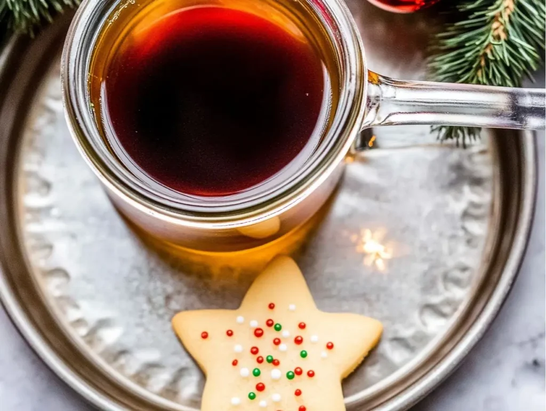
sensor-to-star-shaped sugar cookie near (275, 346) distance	0.30 m
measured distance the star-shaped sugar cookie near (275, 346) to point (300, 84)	0.09 m
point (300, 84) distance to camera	0.29 m
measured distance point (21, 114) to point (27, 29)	0.03 m
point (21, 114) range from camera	0.31 m
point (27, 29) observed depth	0.30 m
